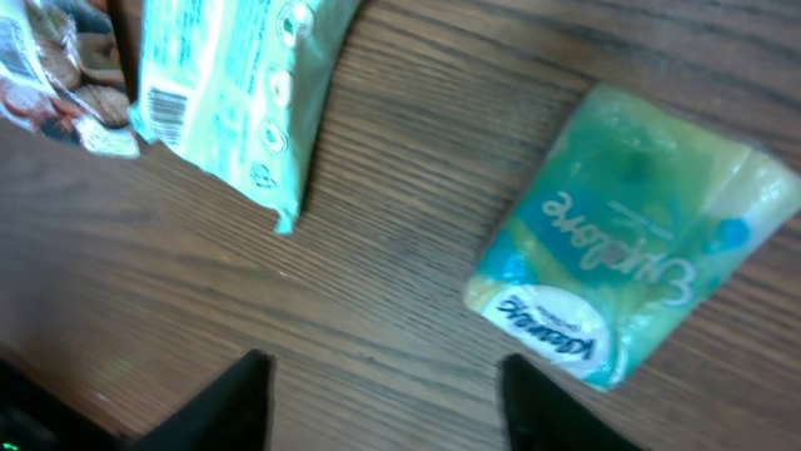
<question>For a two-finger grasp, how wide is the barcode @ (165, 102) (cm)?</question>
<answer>About 1.2 cm across.</answer>
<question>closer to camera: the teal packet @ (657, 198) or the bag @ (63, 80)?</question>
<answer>the teal packet</answer>
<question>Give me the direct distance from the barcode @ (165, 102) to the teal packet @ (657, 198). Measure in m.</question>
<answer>Looks like 0.158 m.</answer>
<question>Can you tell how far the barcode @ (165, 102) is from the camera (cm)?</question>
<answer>About 14.6 cm.</answer>
